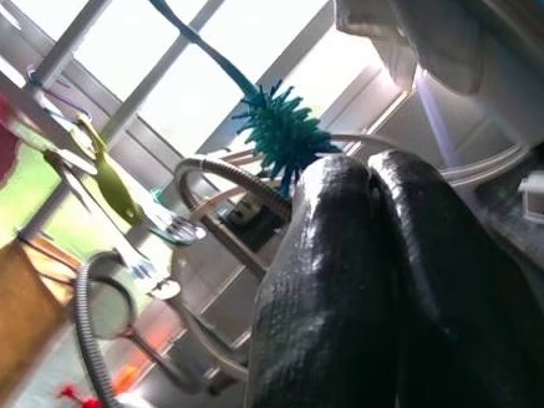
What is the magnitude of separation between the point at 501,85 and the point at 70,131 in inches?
16.40

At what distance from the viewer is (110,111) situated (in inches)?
23.76

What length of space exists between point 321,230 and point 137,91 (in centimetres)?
55.9

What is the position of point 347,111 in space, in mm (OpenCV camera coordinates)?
(88, -109, 566)

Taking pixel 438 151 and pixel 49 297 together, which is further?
pixel 49 297

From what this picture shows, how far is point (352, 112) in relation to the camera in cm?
56.5

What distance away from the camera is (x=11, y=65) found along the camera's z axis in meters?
0.622

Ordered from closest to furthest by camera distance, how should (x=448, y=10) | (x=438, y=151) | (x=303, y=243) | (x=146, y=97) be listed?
(x=303, y=243), (x=448, y=10), (x=438, y=151), (x=146, y=97)

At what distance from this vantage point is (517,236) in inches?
13.91

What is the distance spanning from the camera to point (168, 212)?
506 millimetres

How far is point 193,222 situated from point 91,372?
16.1 centimetres

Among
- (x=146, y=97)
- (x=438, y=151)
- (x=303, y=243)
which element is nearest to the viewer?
(x=303, y=243)

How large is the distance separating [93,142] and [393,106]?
32.1 cm

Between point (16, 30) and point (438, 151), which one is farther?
point (16, 30)

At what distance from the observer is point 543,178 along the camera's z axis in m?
0.329

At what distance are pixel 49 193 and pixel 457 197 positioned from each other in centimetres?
61.2

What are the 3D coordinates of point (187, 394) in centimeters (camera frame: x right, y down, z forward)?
(-9.9, 22.5, 59.5)

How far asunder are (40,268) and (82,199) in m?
0.134

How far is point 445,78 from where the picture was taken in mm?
353

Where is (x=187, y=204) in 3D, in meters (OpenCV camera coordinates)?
(-0.085, 0.000, 0.501)

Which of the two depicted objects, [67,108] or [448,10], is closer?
[448,10]

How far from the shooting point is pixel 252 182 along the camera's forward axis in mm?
363

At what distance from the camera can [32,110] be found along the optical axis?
1.745ft
